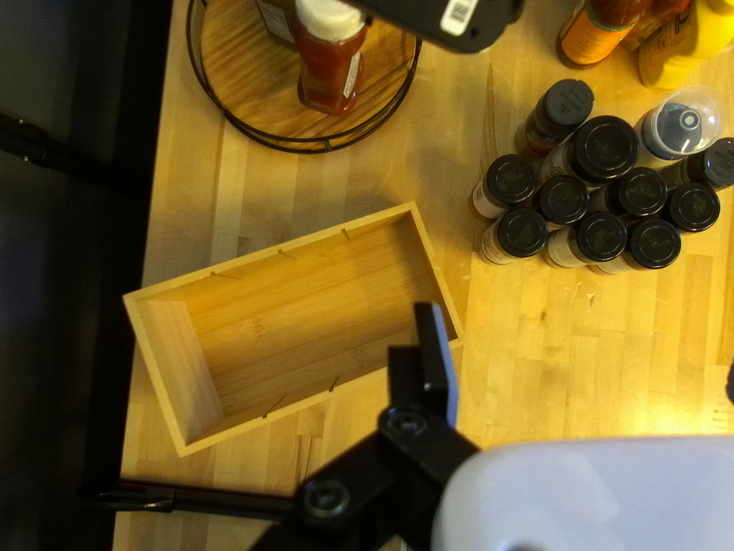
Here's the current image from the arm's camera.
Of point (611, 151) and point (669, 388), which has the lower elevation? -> Point (669, 388)
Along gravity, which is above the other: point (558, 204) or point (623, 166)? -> Point (623, 166)
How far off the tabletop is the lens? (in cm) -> 57.9 cm
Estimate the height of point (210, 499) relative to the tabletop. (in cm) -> 1.7 cm
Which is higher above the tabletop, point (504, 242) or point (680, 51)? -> Point (504, 242)
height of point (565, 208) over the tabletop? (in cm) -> 10.7 cm
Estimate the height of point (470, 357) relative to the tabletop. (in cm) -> 0.0 cm
